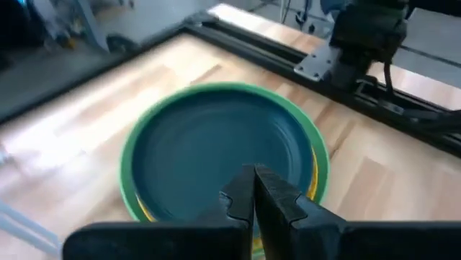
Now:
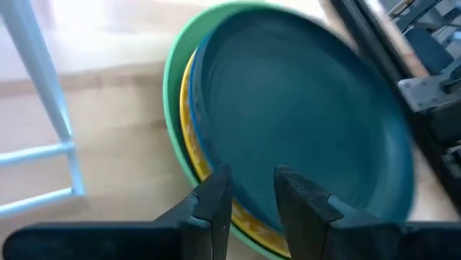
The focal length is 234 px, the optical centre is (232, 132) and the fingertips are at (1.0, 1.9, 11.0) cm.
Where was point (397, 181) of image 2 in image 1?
[297, 152]
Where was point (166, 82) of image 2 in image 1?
[124, 194]
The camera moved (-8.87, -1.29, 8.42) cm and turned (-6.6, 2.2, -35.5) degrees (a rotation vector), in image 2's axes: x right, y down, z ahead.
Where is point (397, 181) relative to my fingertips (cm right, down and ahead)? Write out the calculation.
Match in image 1: (297, 152)
Lens distortion: small
With the camera's turn undone = (297, 152) rotated by (6.6, -2.2, 35.5) degrees = (272, 157)
Parallax in x = 272 − 397 = -125 px
Pixels from centre = 272 − 232 = 40 px
Depth = (focal length × move right − pixels from centre × move ahead) ÷ parallax = (234 × (-8.87) − 40 × 8.42) ÷ (-125) = (-2075.58 − 336.8) ÷ (-125) = -2412.38 ÷ (-125) = 19.3 cm
Right of the camera ≈ 13.8 cm
Down from the camera ≈ 4.1 cm
Offset = (right, down, depth) − fingertips = (13.8, 4.1, 19.3) − (1.0, 1.9, 11.0) = (12.8, 2.2, 8.3) cm
Would closing now pinch that exact spot? no
